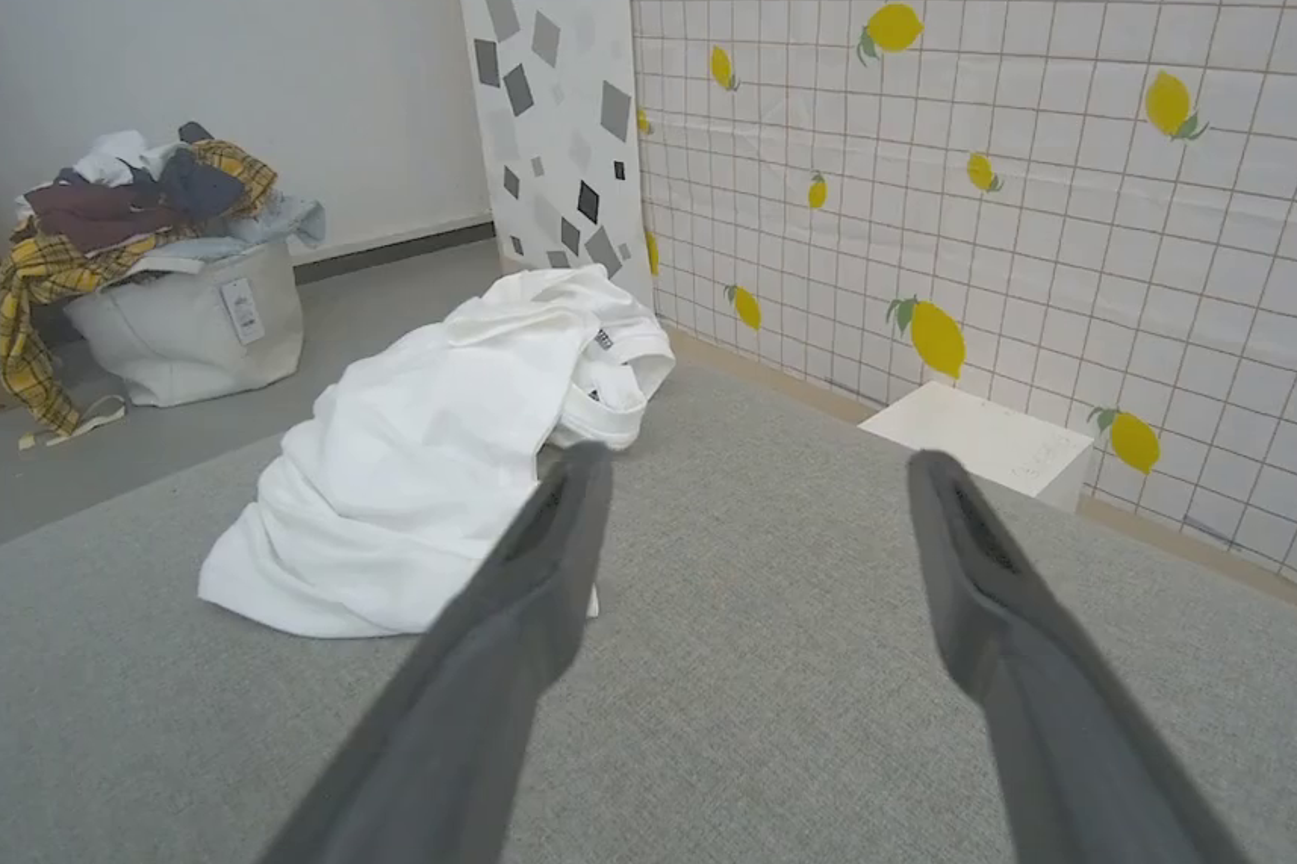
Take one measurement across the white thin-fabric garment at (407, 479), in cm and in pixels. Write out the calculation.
Real size ≈ 26.4 cm
Opposite edges: (253, 619), (619, 288)
Apparent size = √((619 − 253)² + (619 − 288)²) = 493 px
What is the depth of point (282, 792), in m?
0.247
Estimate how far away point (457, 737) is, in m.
0.067
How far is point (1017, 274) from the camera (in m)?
0.866
